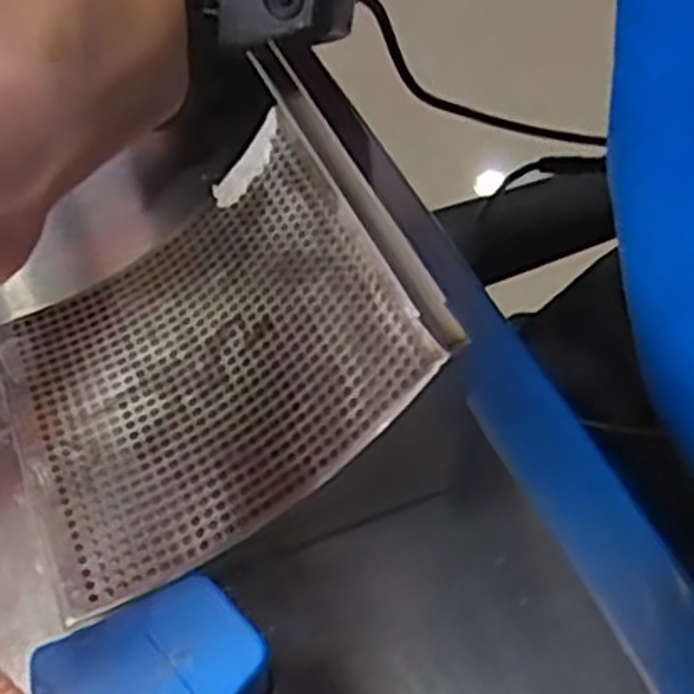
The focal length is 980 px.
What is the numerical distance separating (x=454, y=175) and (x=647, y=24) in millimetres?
293

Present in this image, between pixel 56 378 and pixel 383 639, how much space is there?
113 millimetres

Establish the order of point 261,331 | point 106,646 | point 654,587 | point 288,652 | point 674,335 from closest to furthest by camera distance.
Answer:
1. point 106,646
2. point 288,652
3. point 261,331
4. point 654,587
5. point 674,335

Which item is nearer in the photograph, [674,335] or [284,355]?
[284,355]

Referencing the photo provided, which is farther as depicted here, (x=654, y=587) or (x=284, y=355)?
(x=654, y=587)

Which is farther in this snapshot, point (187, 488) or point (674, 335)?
point (674, 335)

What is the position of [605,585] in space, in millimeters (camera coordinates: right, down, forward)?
(75, 69, 281)

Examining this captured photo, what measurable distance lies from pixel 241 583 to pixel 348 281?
7.7 centimetres

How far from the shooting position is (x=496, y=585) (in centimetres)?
23.7

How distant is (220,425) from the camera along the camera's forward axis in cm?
24.5

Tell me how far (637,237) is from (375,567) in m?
0.153

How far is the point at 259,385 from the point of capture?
245 mm

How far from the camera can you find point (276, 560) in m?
0.240

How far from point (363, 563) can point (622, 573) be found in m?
0.086

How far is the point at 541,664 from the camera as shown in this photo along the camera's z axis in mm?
224

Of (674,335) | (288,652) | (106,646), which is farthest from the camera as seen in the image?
(674,335)

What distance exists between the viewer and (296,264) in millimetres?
250

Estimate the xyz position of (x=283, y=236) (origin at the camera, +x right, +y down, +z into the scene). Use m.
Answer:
(-0.017, -0.029, 0.256)

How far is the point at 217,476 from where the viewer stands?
0.238 meters

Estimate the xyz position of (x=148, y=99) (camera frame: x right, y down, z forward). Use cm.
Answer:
(-5.6, -7.0, 27.7)

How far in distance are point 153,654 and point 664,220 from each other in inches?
8.24

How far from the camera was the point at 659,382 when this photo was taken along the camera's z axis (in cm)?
32.7

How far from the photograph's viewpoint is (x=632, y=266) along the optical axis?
0.331 metres
